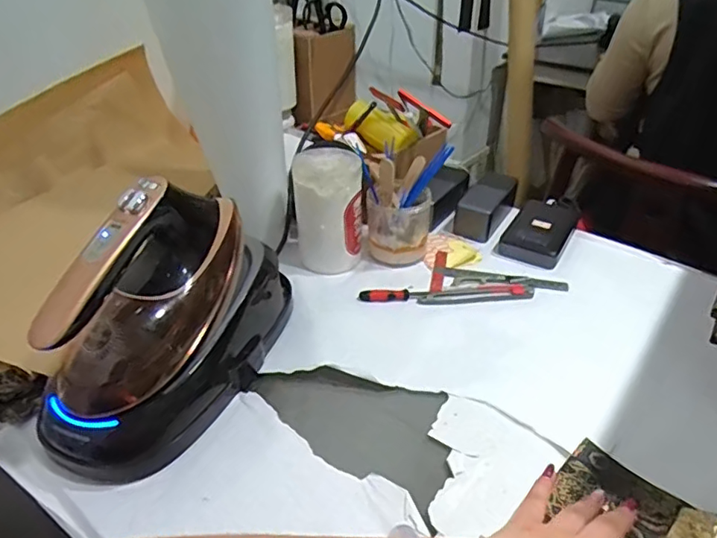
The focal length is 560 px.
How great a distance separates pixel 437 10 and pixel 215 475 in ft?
3.753

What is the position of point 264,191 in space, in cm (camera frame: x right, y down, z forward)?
(-12.1, -9.9, 71.5)

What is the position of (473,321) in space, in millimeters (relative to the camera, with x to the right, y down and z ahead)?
(133, 61, 645)

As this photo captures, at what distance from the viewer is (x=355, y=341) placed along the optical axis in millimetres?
624

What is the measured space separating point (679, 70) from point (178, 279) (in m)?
0.925

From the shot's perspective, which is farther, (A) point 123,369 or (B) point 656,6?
(B) point 656,6

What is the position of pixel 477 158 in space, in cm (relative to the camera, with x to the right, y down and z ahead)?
(37.3, -34.7, 175.0)

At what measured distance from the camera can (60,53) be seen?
674 millimetres

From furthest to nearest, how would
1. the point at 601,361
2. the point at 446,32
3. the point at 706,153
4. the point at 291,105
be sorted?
the point at 446,32 → the point at 706,153 → the point at 291,105 → the point at 601,361

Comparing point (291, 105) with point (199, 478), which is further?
point (291, 105)

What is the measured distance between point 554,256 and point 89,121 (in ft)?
2.166

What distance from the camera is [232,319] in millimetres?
560

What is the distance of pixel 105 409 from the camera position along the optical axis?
0.483m

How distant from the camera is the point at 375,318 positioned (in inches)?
25.81

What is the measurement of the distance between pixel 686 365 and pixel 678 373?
0.019m

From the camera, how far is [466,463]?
49.4 centimetres

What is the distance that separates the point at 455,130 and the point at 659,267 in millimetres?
966

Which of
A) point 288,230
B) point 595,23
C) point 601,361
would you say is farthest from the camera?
point 595,23

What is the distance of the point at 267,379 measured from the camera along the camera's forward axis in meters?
0.583

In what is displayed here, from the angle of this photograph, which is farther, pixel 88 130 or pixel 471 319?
pixel 88 130

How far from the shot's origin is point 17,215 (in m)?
0.725

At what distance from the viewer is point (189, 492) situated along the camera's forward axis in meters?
0.470

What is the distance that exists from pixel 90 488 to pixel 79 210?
456mm
